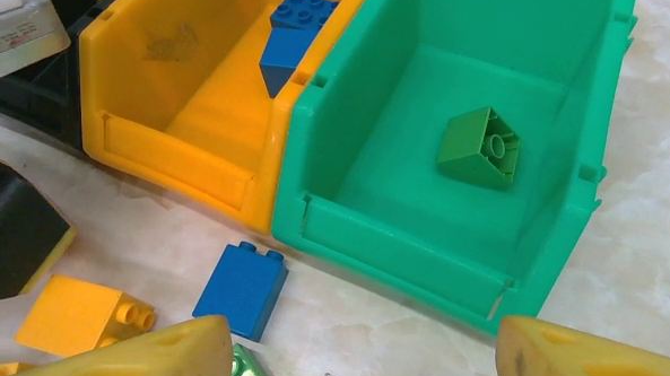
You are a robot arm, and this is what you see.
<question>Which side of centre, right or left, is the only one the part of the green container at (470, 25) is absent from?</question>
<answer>Left.</answer>
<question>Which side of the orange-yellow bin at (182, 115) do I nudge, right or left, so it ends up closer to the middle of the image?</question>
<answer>Left.</answer>
